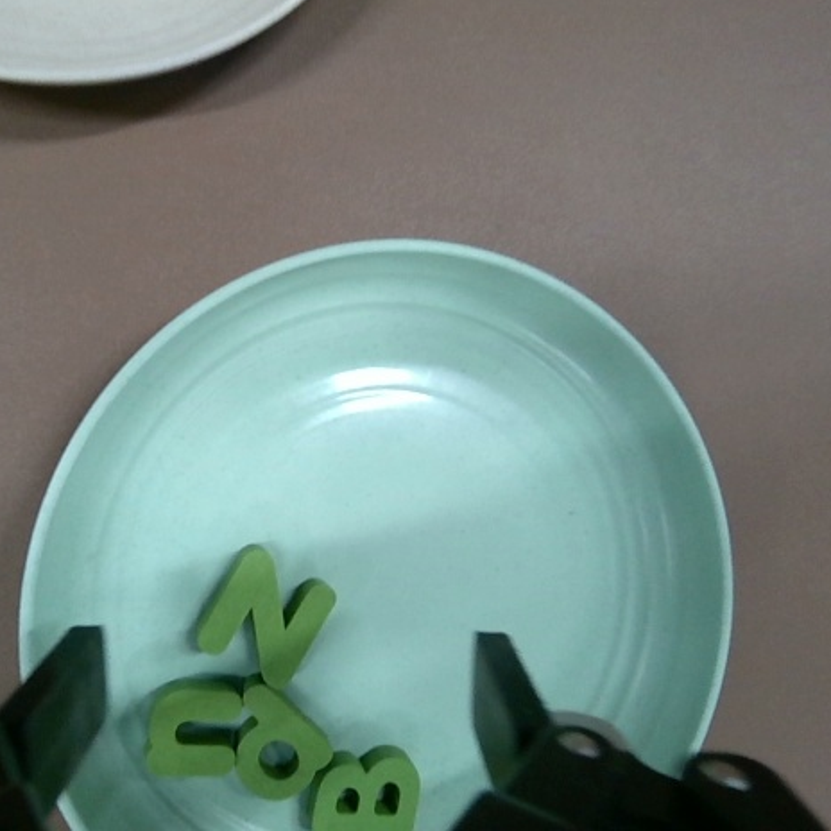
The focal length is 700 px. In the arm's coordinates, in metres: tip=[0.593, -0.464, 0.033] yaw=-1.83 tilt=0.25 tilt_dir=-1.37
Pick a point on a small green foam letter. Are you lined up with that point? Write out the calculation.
Small green foam letter: at (249, 590)
Where the gripper would land: (273, 635)
Gap right in the image ≈ -0.006 m
Gap up in the image ≈ 0.014 m
Image right, in the arm's axes = (cos(yaw), sin(yaw)) = (cos(-1.83), sin(-1.83)) = (-0.256, -0.967)
Image up, in the arm's axes = (-sin(yaw), cos(yaw)) = (0.967, -0.256)
Move = gap right × image right + gap up × image up = -0.006 × (-0.256, -0.967) + 0.014 × (0.967, -0.256) = (0.015, 0.002) m
New position = tip + move = (0.593, -0.464) + (0.015, 0.002) = (0.608, -0.462) m
Length of the move = √(0.015² + 0.002²) = 0.015 m
Lined up (within 0.02 m)? 0.015 < 0.02, so yes
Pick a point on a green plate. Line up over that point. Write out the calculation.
Green plate: at (441, 436)
Where the gripper would land: (273, 635)
Gap right in the image ≈ 0.053 m
Gap up in the image ≈ 0.054 m
Image right, in the arm's axes = (cos(yaw), sin(yaw)) = (cos(-1.83), sin(-1.83)) = (-0.256, -0.967)
Image up, in the arm's axes = (-sin(yaw), cos(yaw)) = (0.967, -0.256)
Move = gap right × image right + gap up × image up = 0.053 × (-0.256, -0.967) + 0.054 × (0.967, -0.256) = (0.039, -0.065) m
New position = tip + move = (0.593, -0.464) + (0.039, -0.065) = (0.632, -0.529) m
Length of the move = √(0.039² + (-0.065)²) = 0.076 m
Lined up already (within 0.02 m)? 0.076 ≥ 0.02, so no
